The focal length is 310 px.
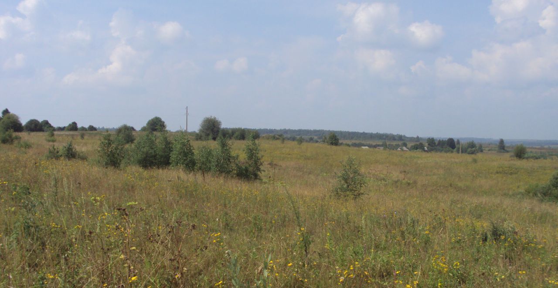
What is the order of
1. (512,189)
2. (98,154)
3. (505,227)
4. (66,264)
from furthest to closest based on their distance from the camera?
(512,189) > (98,154) > (505,227) > (66,264)

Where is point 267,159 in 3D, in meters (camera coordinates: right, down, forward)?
(-1.13, 1.59, 31.62)

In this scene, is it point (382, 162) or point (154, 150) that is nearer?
point (154, 150)

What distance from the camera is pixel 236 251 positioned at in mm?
3920

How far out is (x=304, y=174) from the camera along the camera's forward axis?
865 inches

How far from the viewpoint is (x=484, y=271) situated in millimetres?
3561

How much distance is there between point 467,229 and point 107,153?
1279cm

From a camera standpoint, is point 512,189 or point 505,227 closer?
point 505,227

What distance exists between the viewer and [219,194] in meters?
7.35

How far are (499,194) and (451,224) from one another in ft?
60.3

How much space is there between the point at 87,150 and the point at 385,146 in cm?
6352

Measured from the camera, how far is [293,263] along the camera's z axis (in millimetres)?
3561

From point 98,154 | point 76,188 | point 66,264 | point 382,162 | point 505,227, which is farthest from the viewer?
point 382,162

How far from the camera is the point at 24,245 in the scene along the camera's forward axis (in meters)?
3.37

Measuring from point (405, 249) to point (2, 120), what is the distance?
5150 centimetres

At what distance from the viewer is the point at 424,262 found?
3838 mm

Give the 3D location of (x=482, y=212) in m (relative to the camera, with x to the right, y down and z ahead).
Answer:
(6.37, 2.16, 9.76)

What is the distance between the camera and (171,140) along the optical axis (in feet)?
51.9

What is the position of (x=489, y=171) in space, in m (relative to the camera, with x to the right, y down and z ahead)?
(20.46, 2.67, 30.28)

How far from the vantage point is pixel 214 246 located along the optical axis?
12.7 ft

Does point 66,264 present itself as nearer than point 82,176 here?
Yes

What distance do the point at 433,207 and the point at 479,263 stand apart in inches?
233

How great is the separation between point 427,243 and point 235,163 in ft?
37.7
